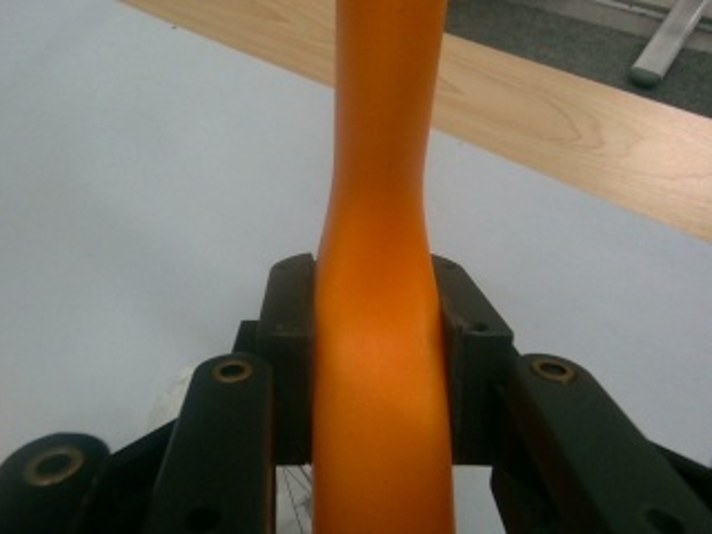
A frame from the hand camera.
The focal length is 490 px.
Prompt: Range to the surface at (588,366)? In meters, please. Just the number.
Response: 0.185

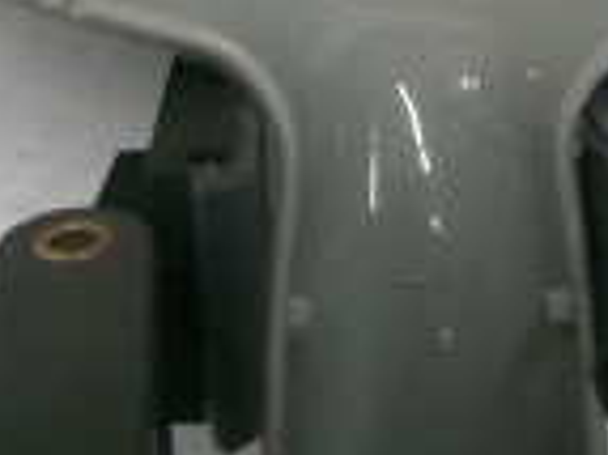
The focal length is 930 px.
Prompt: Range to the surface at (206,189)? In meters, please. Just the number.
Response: 0.074

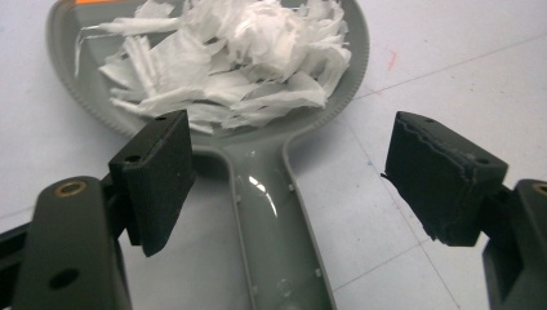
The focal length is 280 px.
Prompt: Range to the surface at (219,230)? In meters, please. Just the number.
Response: 0.136

